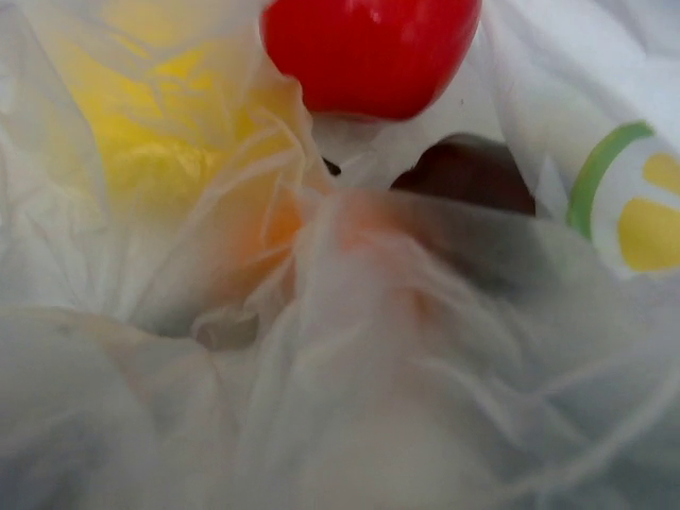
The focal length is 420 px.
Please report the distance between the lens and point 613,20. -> 21.9 cm.
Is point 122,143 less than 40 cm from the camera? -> Yes.
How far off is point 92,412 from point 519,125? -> 21.4 cm.
